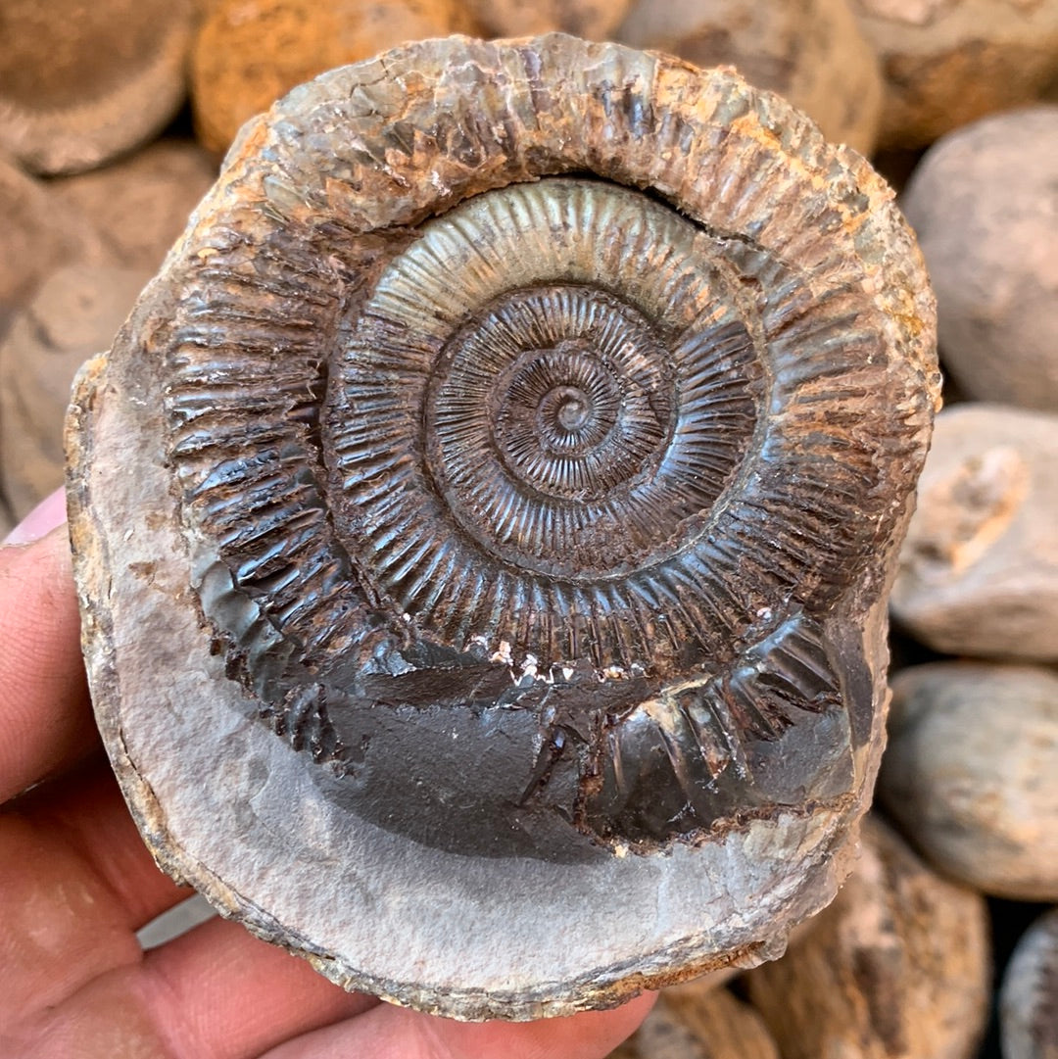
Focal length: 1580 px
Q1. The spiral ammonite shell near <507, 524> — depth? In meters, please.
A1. ~0.148m

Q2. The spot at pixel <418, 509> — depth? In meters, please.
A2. ~0.146m

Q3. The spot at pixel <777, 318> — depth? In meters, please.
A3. ~0.145m

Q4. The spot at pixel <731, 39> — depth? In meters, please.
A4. ~0.219m

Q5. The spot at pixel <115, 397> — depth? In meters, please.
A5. ~0.153m

